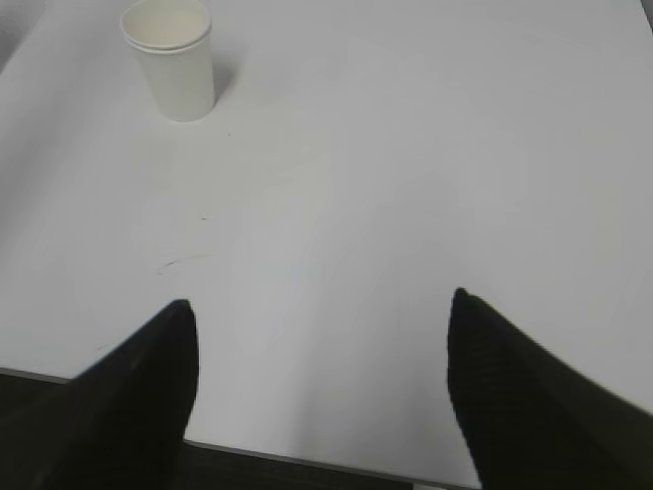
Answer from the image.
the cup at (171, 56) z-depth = 408 mm
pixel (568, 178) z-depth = 450 mm
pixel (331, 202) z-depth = 426 mm
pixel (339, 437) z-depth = 321 mm
